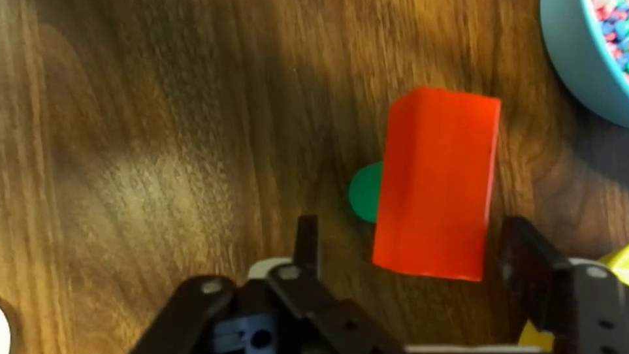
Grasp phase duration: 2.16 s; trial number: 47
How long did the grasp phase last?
2.16 s

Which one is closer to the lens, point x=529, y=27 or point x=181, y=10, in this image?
The closer one is point x=181, y=10.

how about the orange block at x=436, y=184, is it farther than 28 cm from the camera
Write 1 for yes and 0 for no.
0

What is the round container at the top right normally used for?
Holding food or small items

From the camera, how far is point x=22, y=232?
Around 20.9 cm.

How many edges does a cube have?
12 edges

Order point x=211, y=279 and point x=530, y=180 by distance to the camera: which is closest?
Point x=211, y=279, it seems.

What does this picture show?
A red-orange block is between the black fingers of a gripper, above a wooden surface.

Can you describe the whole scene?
A dark gripper reaches in from the bottom of the view, with a red-orange rectangular block between its fingers. Below is a brown wood-grain surface with a green rounded object partly hidden by the block. A light blue container with small pink and blue pieces is at the top right, yellow objects are at the lower right, and the edge of something white shows at the lower left.

